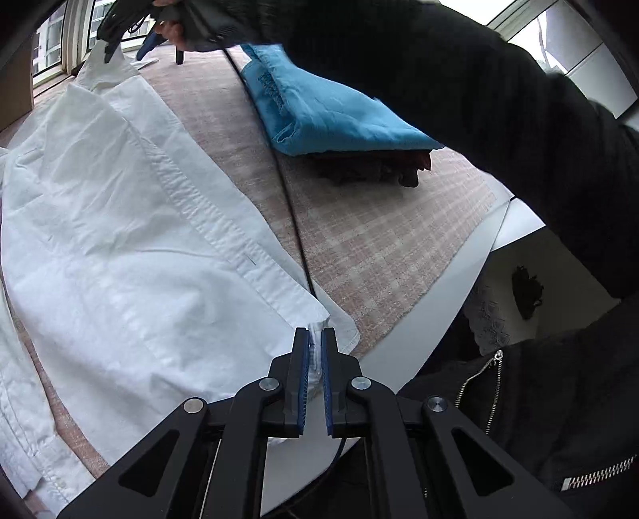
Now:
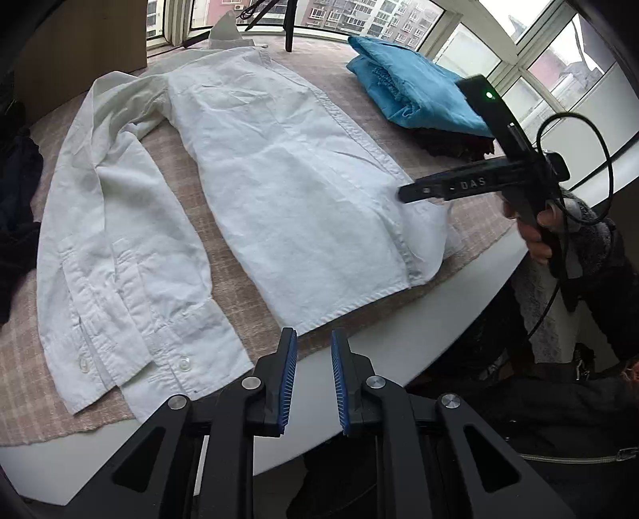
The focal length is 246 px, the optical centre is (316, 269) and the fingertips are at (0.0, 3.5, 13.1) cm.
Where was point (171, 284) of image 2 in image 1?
[30, 414]
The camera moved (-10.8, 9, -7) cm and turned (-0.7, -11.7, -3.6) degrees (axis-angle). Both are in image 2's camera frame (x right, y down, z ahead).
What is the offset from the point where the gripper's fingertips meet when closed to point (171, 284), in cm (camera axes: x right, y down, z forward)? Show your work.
In image 1: (30, 414)
Lens distortion: too large to triangulate
Depth by eye ≈ 17.2 cm
Right of the camera ≈ -11.7 cm
Down from the camera ≈ 1.2 cm
From the fingertips = (right, down, depth) - fingertips = (-11.7, 1.2, 17.2) - (0.0, 3.5, 13.1) = (-11.7, -2.3, 4.1) cm
Between the fingers? no
